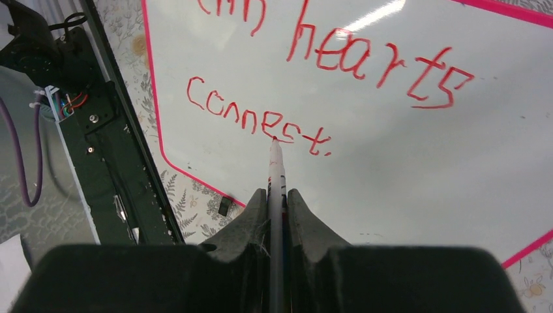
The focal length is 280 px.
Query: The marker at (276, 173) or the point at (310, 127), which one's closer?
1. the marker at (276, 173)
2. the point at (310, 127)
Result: 1.
